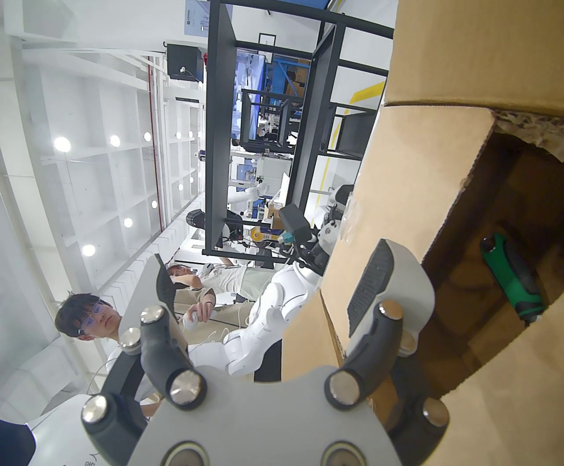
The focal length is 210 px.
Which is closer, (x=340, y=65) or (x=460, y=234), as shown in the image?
(x=460, y=234)

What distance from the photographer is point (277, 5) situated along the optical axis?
1.486ft

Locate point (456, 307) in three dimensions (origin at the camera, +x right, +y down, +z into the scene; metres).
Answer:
(0.219, 0.089, 0.252)

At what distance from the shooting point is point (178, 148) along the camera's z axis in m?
5.705

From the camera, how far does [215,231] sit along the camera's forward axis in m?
0.816

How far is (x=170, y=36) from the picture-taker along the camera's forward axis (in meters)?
2.676

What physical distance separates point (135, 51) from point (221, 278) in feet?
11.576

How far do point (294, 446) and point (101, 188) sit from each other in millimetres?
5575

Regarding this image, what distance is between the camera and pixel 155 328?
0.075 m

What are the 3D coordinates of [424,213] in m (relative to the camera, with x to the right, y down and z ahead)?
(0.098, -0.013, 0.139)

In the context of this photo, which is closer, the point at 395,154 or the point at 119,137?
the point at 395,154

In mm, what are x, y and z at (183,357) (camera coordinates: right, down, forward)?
(-31, 41, 70)

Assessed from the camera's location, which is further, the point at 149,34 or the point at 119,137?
the point at 119,137

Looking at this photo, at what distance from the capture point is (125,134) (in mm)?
4661

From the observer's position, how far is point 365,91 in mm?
1819

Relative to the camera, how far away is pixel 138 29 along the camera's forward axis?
260.0 centimetres

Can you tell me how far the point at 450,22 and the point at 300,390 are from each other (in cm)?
18.2

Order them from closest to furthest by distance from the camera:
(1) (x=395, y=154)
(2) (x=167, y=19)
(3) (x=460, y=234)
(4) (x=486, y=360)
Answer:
(1) (x=395, y=154)
(4) (x=486, y=360)
(3) (x=460, y=234)
(2) (x=167, y=19)

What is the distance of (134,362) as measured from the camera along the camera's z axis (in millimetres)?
74

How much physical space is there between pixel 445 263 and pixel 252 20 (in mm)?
4022

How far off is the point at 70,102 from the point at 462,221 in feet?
17.141

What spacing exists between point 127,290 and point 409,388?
209.19 inches

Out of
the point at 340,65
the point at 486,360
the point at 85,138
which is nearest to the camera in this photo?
the point at 486,360
